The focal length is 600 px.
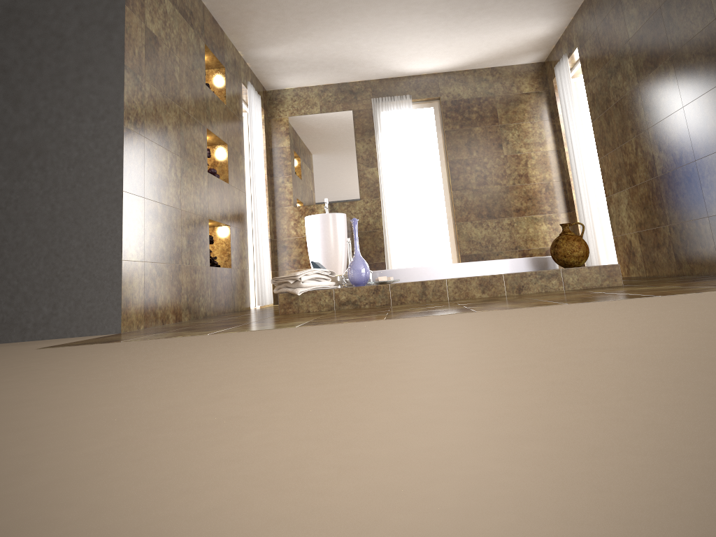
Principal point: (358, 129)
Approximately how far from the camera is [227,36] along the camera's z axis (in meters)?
5.70

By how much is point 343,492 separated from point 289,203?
664cm

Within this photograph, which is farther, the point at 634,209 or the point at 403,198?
the point at 403,198

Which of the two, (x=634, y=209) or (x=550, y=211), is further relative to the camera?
(x=550, y=211)

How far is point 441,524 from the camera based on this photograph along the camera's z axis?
0.34 meters

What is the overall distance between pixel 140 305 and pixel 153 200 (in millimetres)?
619

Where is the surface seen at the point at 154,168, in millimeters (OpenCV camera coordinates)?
(-1221, 237, 3633)

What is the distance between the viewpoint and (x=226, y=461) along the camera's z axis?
50 cm

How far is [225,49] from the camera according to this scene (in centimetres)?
557

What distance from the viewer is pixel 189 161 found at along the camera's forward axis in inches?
168

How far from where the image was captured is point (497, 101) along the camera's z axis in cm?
708

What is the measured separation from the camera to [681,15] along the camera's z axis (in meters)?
3.84

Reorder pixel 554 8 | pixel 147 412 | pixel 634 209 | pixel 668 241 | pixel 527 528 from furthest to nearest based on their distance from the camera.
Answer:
pixel 554 8
pixel 634 209
pixel 668 241
pixel 147 412
pixel 527 528

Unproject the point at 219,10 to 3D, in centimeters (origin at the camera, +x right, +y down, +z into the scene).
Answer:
(-118, -102, 516)

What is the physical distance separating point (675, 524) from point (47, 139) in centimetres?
350

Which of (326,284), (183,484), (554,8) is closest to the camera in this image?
(183,484)

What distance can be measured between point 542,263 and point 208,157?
275 centimetres

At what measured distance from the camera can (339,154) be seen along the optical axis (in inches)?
278

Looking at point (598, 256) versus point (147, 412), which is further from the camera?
point (598, 256)

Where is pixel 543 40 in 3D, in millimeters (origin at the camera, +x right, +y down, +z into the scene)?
(1991, -958, 6482)

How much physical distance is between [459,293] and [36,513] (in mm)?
3285

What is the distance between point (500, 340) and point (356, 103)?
6037mm

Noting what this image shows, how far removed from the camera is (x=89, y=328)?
3.02 metres
